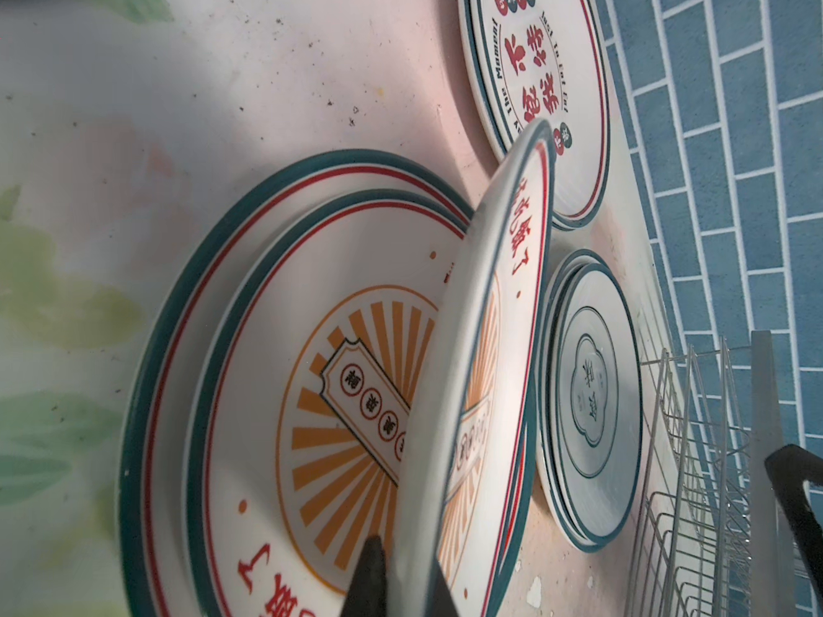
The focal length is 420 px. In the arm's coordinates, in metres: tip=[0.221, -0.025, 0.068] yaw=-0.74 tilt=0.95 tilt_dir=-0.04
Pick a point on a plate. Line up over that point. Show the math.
Plate: at (531, 33)
Where the gripper would land: (277, 504)
Offset right in the picture ≈ 0.197 m
Offset up in the picture ≈ 0.249 m
Picture right, in the arm's axes = (cos(yaw), sin(yaw)) = (cos(-0.74), sin(-0.74)) = (0.738, -0.674)
Picture up, in the arm's axes = (-sin(yaw), cos(yaw)) = (0.674, 0.738)
Move = offset right × picture right + offset up × picture up = 0.197 × (0.738, -0.674) + 0.249 × (0.674, 0.738) = (0.313, 0.051) m
Target = tip + move = (0.221, -0.025) + (0.313, 0.051) = (0.534, 0.026) m
Distance to move = √(0.313² + 0.051²) = 0.317 m
Lined up before moving (within 0.02 m)? 0.317 ≥ 0.02, so no
